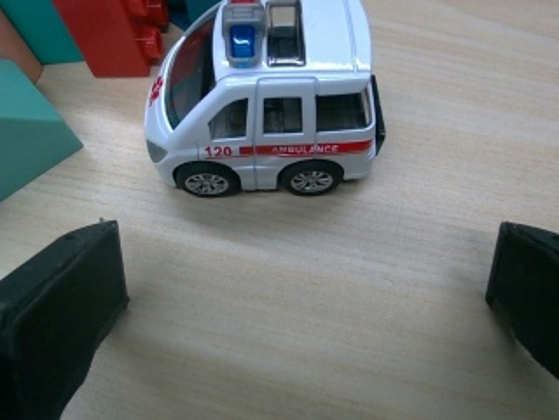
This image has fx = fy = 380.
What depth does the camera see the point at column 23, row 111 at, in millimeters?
98 millimeters
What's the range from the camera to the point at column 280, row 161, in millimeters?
96 millimeters
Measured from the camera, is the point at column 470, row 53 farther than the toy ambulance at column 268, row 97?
yes
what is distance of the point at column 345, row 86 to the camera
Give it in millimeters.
80 millimeters
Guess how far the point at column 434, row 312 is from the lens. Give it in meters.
0.096 meters
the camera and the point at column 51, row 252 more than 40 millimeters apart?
yes
